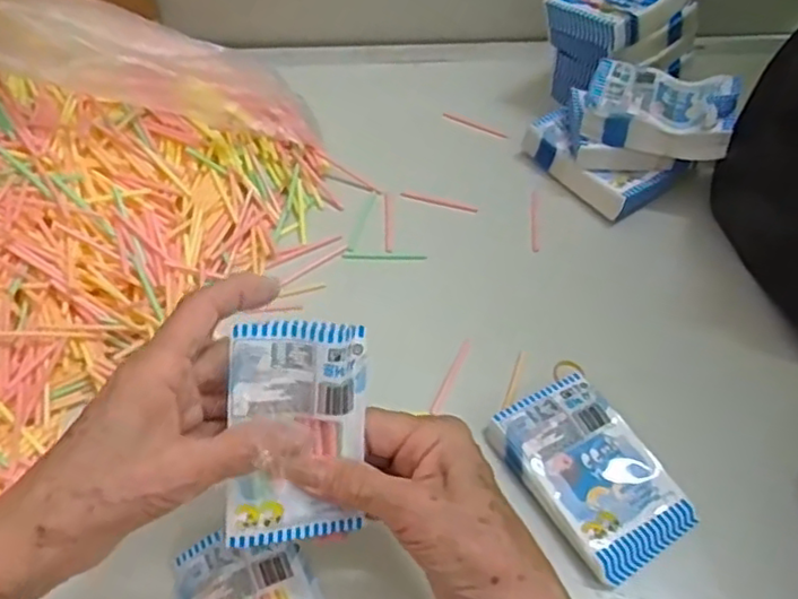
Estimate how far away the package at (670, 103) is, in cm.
53.5
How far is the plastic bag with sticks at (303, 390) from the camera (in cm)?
32.3
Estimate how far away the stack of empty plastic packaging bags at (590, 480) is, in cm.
41.9
